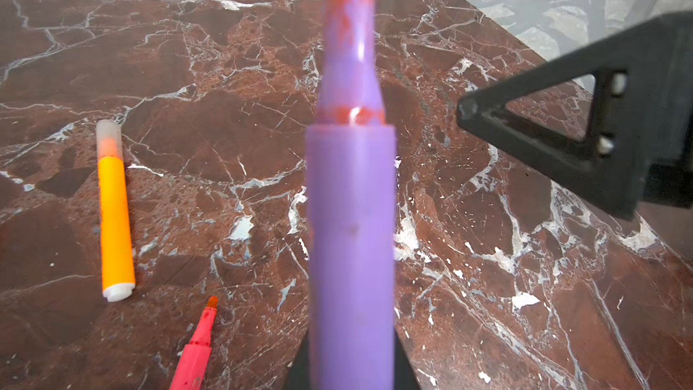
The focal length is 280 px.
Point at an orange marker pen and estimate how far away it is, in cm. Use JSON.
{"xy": [116, 237], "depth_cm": 18.2}
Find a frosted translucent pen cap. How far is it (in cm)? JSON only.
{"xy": [108, 130], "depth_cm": 22.0}
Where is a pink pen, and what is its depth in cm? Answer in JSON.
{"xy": [188, 377], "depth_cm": 7.0}
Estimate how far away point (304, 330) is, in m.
0.190
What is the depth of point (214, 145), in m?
0.249
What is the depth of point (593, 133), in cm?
11.2
